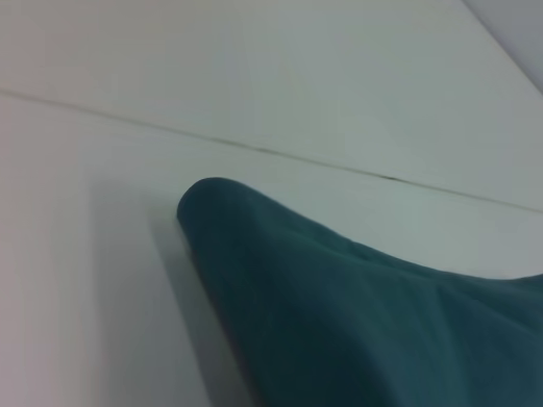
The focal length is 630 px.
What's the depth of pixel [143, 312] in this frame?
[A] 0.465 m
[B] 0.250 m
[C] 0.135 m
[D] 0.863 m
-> [B]
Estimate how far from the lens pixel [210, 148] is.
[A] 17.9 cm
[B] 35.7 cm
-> [B]
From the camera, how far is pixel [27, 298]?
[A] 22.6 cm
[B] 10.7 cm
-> [A]
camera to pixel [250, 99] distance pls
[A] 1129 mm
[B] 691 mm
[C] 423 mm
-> [C]
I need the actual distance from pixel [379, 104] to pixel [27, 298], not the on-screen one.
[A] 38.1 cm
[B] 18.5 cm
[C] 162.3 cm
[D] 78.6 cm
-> [A]
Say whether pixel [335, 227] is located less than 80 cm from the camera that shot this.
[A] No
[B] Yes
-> [B]
